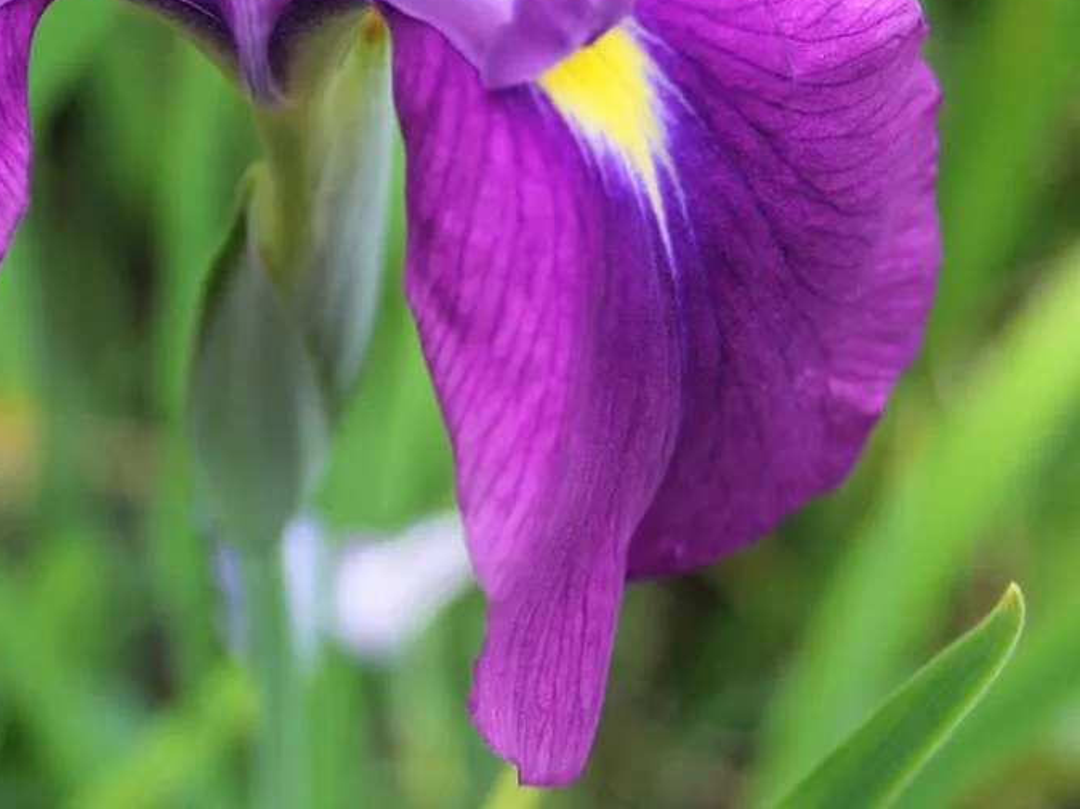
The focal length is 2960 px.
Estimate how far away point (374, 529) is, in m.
0.398
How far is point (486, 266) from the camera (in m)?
0.248
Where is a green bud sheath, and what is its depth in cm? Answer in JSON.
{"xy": [295, 287], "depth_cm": 27.5}
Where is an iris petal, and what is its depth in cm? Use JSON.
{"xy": [660, 281], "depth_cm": 25.9}
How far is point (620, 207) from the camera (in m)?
0.257
